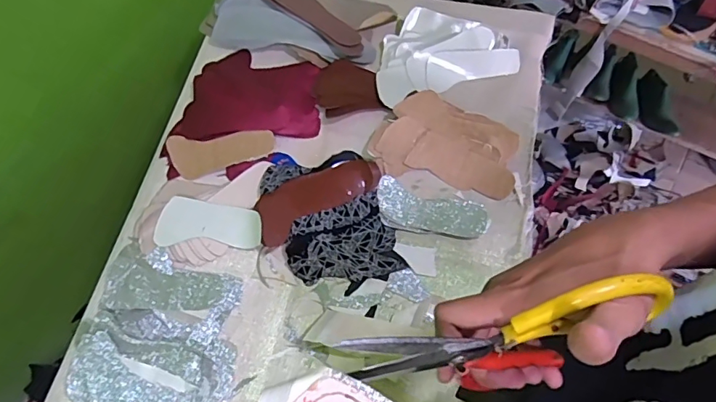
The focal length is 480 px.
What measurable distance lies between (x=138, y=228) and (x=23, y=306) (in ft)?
2.342

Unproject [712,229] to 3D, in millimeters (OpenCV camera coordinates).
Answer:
(218, 18, 297)

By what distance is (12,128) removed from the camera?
968 millimetres

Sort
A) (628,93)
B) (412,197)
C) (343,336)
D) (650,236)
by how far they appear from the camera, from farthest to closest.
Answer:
(628,93), (412,197), (343,336), (650,236)

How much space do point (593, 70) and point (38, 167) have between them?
1.312 meters

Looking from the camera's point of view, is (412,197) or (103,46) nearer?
(412,197)

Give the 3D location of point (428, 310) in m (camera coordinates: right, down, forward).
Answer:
(0.099, 0.154, 0.676)

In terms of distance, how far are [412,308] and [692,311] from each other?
1.339 feet

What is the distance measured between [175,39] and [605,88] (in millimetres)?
1174

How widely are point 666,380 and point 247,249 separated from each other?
547mm

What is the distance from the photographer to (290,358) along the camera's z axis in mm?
652

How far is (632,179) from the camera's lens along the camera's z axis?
5.158ft

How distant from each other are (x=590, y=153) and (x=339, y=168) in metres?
1.221

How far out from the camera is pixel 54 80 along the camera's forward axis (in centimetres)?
99.4

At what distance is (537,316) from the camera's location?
0.833 ft

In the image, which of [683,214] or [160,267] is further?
[160,267]

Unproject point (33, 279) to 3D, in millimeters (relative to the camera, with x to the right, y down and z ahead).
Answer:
(-792, 191, 1178)

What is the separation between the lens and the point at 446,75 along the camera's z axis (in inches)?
32.51

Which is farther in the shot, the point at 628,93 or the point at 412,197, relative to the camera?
the point at 628,93

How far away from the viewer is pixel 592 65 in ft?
3.885

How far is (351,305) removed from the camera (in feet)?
2.232

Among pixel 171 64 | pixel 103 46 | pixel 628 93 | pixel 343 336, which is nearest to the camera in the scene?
pixel 343 336

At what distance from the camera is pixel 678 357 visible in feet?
0.973
